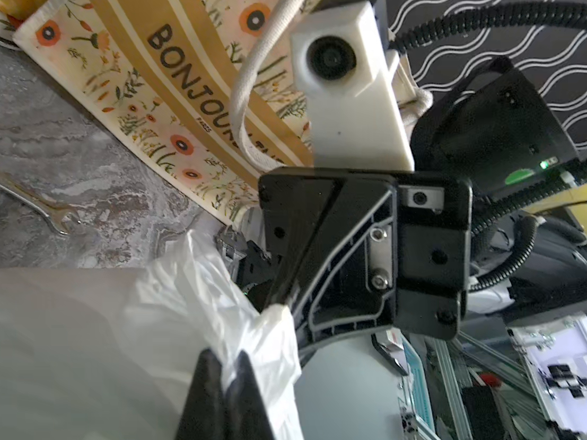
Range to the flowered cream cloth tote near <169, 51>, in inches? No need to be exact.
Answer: 12 in
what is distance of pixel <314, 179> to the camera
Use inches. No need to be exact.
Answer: 7 in
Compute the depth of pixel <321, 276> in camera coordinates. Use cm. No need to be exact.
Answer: 14 cm
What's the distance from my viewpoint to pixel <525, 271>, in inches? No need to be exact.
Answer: 16 in
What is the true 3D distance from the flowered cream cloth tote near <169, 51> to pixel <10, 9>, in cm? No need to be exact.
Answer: 19 cm
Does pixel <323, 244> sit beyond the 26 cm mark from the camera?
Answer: no
